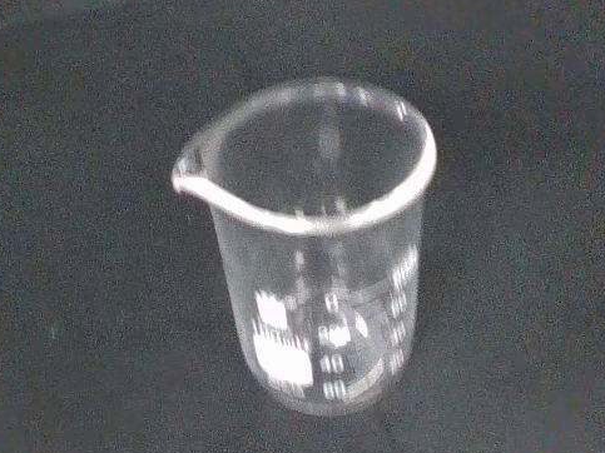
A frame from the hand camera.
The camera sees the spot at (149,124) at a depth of 31 centimeters.
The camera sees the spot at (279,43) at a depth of 35 centimeters.
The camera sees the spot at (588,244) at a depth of 25 centimeters.
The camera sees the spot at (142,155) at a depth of 30 centimeters.
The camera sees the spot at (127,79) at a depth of 34 centimeters.
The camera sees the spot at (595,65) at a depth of 32 centimeters.
